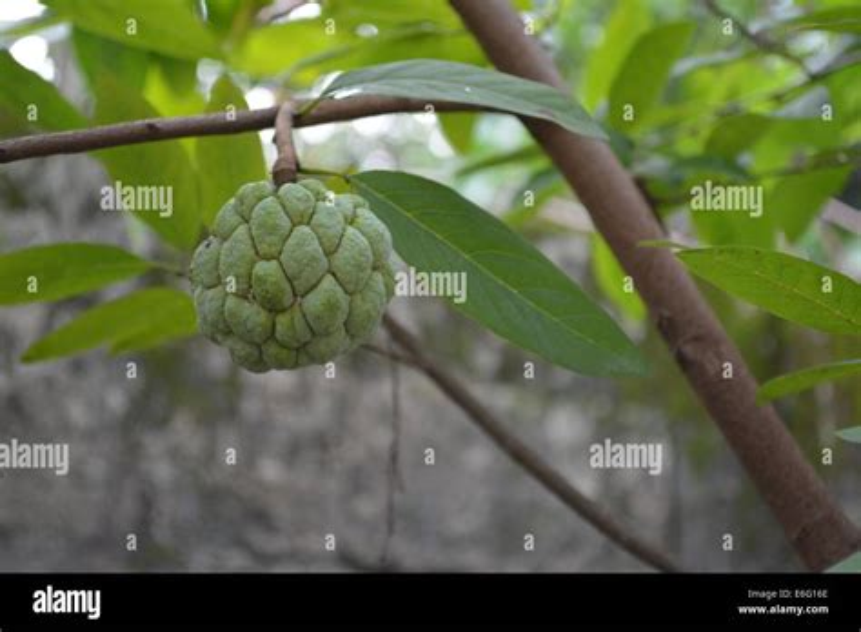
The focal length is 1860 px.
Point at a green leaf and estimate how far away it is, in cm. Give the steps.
Pixel: (496, 273)
Opposite edges: (358, 175), (642, 371)
Span in the image = √((642 - 358)² + (371 - 175)²) = 345 px
Real span ≈ 12.5 cm
Distance from the camera = focal length × real span / span in the image = 1860 × 12.5 / 345 = 67.4 cm
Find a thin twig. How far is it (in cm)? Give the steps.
Pixel: (529, 454)
Opposite edges: (384, 320), (674, 571)
Span in the image = √((674 - 384)² + (571 - 320)²) = 384 px
Real span ≈ 17.7 cm
Distance from the camera = focal length × real span / span in the image = 1860 × 17.7 / 384 = 85.7 cm
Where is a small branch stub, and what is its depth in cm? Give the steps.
Pixel: (284, 148)
Opposite edges: (284, 184), (286, 102)
Span in the image = √((286 - 284)² + (184 - 102)²) = 82 px
Real span ≈ 2.8 cm
Distance from the camera = focal length × real span / span in the image = 1860 × 2.8 / 82 = 63.5 cm
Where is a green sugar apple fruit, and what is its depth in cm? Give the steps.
Pixel: (291, 275)
Opposite edges: (197, 311), (389, 237)
Span in the image = √((389 - 197)² + (311 - 237)²) = 206 px
Real span ≈ 6.9 cm
Distance from the camera = focal length × real span / span in the image = 1860 × 6.9 / 206 = 62.3 cm
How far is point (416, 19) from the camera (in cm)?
85.2
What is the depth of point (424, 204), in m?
0.679
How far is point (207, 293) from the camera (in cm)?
63.1
